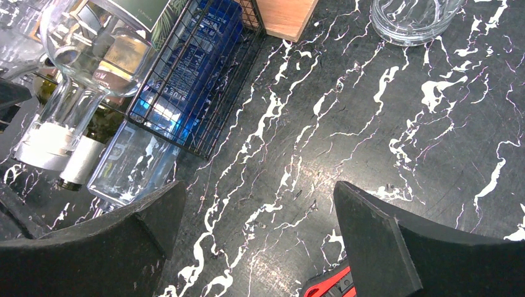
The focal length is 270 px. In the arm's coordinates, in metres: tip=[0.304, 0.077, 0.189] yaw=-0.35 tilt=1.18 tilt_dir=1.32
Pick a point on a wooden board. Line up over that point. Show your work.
Wooden board: at (286, 13)
Where the gripper would land: (294, 210)
Gap right in the picture ~ 0.005 m (as if seen from straight overhead; perspective puts the point's pixel left of the landing spot)
Gap up in the picture ~ 0.265 m
Picture right, in the arm's axes = (cos(yaw), sin(yaw)) = (cos(-0.35), sin(-0.35)) = (0.939, -0.343)
Picture up, in the arm's axes = (-sin(yaw), cos(yaw)) = (0.343, 0.939)
Move = gap right * picture right + gap up * picture up = 0.005 * (0.939, -0.343) + 0.265 * (0.343, 0.939) = (0.096, 0.247) m
New position = tip + move = (0.304, 0.077) + (0.096, 0.247) = (0.400, 0.324) m
Length of the move = sqrt(0.096**2 + 0.247**2) = 0.265 m
Already lined up (within 0.02 m)? 0.265 >= 0.02, so no
